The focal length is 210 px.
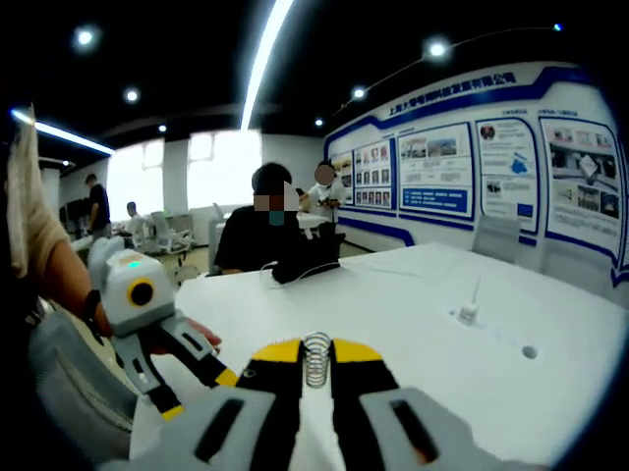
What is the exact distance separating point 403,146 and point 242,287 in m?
2.742

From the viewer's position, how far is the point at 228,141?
3.881m

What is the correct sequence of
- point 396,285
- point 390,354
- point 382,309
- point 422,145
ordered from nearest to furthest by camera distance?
point 390,354
point 382,309
point 396,285
point 422,145

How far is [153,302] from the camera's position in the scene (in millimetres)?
132

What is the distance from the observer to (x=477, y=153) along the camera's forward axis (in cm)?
146.7

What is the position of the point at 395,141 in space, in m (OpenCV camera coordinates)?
(1.109, -1.445, 2.541)

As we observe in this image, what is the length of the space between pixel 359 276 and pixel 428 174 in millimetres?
2166

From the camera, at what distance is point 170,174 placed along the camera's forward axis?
3518mm

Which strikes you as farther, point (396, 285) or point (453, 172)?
point (453, 172)

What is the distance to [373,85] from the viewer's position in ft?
7.645

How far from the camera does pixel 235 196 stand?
4.170m

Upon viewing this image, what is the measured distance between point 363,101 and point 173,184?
4.212 metres

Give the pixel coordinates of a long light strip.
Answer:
(263, 59)

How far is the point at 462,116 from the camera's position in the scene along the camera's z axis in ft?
4.861

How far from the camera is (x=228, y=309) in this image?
1.379 feet

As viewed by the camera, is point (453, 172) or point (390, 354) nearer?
point (390, 354)

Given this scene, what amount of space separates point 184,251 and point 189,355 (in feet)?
8.727

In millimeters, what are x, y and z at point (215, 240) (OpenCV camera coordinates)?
(-642, -13, 1188)
